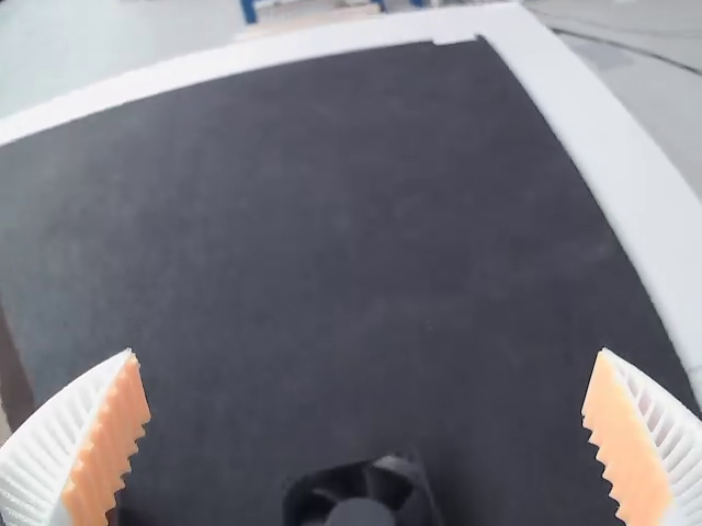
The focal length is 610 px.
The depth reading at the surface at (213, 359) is 47.5 cm.
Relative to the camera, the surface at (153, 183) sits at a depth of 67.4 cm.
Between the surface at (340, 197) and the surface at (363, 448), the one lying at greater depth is the surface at (340, 197).
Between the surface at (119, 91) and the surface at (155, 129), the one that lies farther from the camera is the surface at (119, 91).
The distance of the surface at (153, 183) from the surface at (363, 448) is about 43.3 cm.
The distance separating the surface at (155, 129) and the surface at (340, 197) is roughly 34.0 cm.
